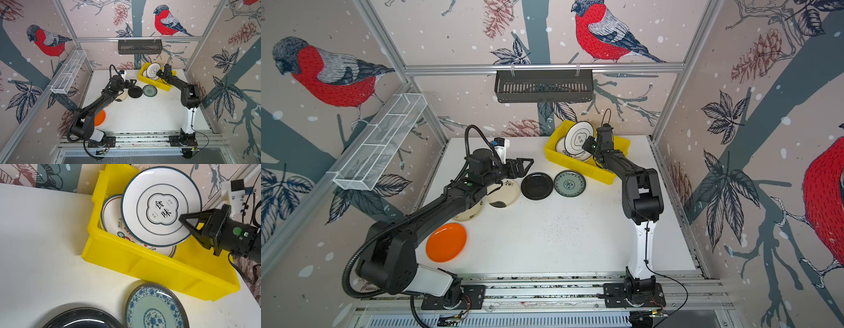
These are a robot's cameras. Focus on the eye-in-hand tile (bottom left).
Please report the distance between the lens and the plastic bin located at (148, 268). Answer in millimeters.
366 millimeters
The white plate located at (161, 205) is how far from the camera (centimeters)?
41.3 centimeters
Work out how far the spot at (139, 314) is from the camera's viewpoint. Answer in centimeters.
35.6 centimeters
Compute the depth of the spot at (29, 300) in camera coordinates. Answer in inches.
11.5 inches
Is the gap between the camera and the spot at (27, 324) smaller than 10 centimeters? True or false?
False
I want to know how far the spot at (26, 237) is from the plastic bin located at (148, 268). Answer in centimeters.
22.7 centimeters
